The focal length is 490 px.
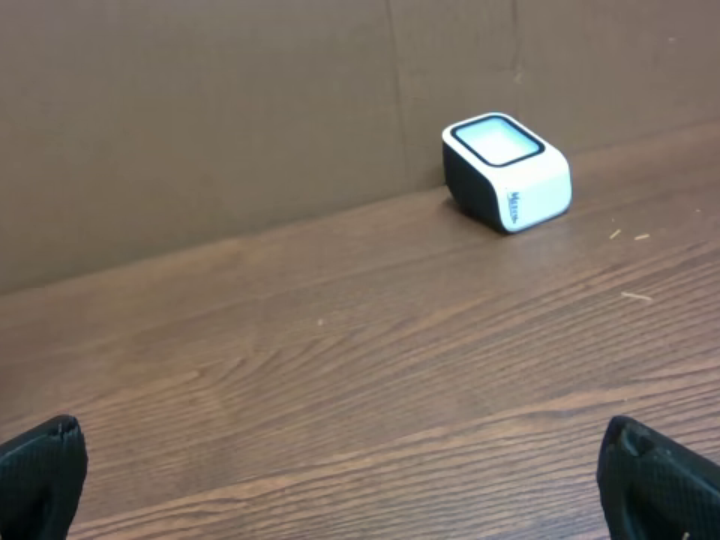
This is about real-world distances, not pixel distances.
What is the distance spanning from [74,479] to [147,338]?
0.396 meters

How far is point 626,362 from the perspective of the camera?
1.078 feet

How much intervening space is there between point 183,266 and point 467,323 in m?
0.351

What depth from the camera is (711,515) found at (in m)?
0.066

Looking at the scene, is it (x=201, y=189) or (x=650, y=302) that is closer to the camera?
(x=650, y=302)

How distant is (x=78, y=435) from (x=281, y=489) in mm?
219

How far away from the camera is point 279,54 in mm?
547

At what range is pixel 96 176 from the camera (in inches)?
22.82

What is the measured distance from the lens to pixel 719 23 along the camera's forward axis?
0.614 meters

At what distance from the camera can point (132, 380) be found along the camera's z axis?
40.3 centimetres

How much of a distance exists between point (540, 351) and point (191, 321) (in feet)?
1.026

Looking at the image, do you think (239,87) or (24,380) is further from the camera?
(239,87)

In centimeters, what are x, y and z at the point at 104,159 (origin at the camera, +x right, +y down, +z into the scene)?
(-30.9, -13.3, 57.2)

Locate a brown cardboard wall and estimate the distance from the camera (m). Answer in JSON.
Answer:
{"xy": [153, 122], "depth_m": 0.560}

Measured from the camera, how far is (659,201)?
0.507 metres

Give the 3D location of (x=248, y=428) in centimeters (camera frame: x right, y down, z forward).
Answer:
(-7.8, 11.0, 33.4)

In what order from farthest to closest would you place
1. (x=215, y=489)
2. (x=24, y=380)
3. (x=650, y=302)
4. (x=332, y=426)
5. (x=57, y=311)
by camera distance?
1. (x=57, y=311)
2. (x=24, y=380)
3. (x=650, y=302)
4. (x=332, y=426)
5. (x=215, y=489)

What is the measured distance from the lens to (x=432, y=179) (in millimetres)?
642
